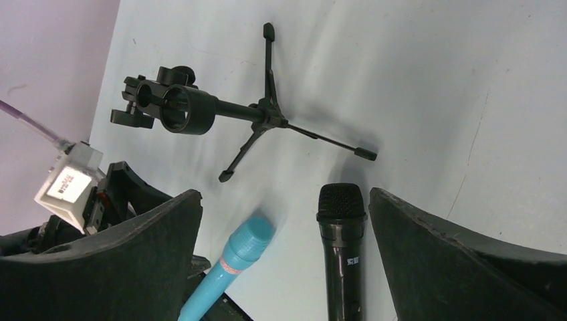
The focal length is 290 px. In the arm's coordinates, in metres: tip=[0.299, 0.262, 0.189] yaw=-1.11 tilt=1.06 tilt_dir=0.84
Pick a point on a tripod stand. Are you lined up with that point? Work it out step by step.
Tripod stand: at (168, 99)
Going straight down, the gripper lands at: (379, 187)
Gap right in the image ~ -0.070 m
Gap up in the image ~ 0.055 m
Image right, in the arm's axes = (cos(yaw), sin(yaw)) = (cos(-1.11), sin(-1.11)) = (0.445, -0.896)
Image up, in the arm's axes = (-sin(yaw), cos(yaw)) = (0.896, 0.445)
Move = gap right * image right + gap up * image up = -0.070 * (0.445, -0.896) + 0.055 * (0.896, 0.445) = (0.018, 0.087) m
Goal = tip + move = (0.299, 0.262) + (0.018, 0.087) = (0.317, 0.349) m
Length of the move = sqrt(0.018**2 + 0.087**2) = 0.089 m
Lined up (within 0.02 m)? 0.089 >= 0.02, so no
